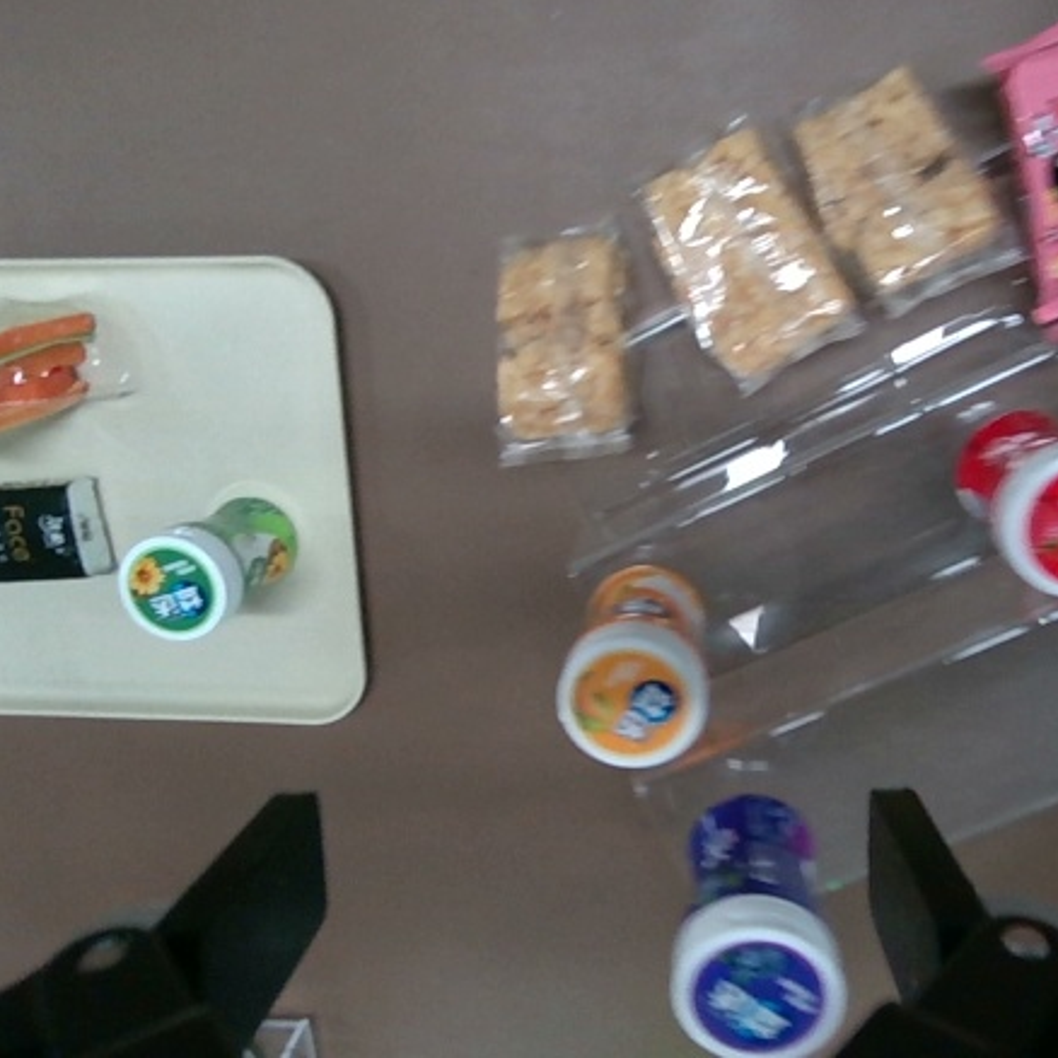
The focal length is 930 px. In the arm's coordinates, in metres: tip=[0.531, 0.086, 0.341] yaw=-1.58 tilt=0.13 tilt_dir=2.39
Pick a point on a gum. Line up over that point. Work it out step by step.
Gum: pixel (206, 571)
Going straight down, the gripper lands at: (707, 432)
Gap right in the picture ≈ -0.234 m
Gap up in the picture ≈ -0.050 m
Picture right, in the arm's axes = (cos(yaw), sin(yaw)) = (cos(-1.58), sin(-1.58)) = (-0.009, -1.000)
Picture up, in the arm's axes = (-sin(yaw), cos(yaw)) = (1.000, -0.009)
Move = gap right × picture right + gap up × picture up = -0.234 × (-0.009, -1.000) + (-0.050) × (1.000, -0.009) = (-0.048, 0.234) m
New position = tip + move = (0.531, 0.086) + (-0.048, 0.234) = (0.483, 0.320) m
Length of the move = √((-0.048)² + 0.234²) = 0.239 m
Lined up already (within 0.02 m)? 0.239 ≥ 0.02, so no
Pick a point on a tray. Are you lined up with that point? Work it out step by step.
Tray: pixel (315, 684)
Going straight down, the gripper lands at: (707, 432)
Gap right in the picture ≈ -0.229 m
Gap up in the picture ≈ -0.147 m
Picture right, in the arm's axes = (cos(yaw), sin(yaw)) = (cos(-1.58), sin(-1.58)) = (-0.009, -1.000)
Picture up, in the arm's axes = (-sin(yaw), cos(yaw)) = (1.000, -0.009)
Move = gap right × picture right + gap up × picture up = -0.229 × (-0.009, -1.000) + (-0.147) × (1.000, -0.009) = (-0.145, 0.230) m
New position = tip + move = (0.531, 0.086) + (-0.145, 0.230) = (0.386, 0.316) m
Length of the move = √((-0.145)² + 0.230²) = 0.272 m
Lined up (within 0.02 m)? 0.272 ≥ 0.02, so no
